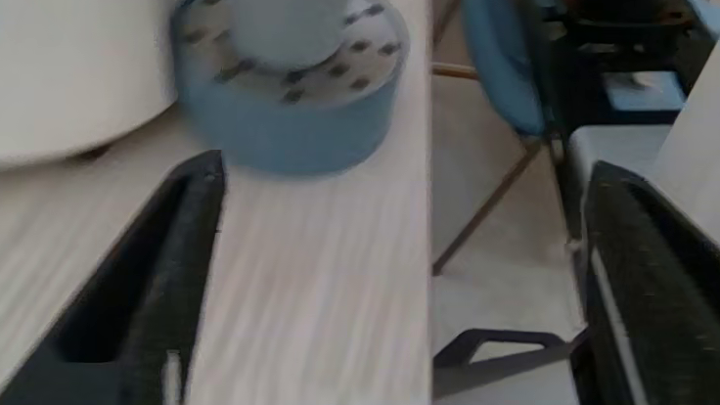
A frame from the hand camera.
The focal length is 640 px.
The spot at pixel (542,382) appears at a camera distance of 81.7 cm.
The spot at pixel (325,263) appears at a camera distance of 30.2 cm.
The spot at pixel (129,52) appears at a camera distance of 28.8 cm.
The spot at pixel (102,204) appears at a camera distance of 31.0 cm.
The spot at pixel (3,135) appears at a camera distance of 28.0 cm.
The spot at pixel (306,403) appears at a camera distance of 25.8 cm.
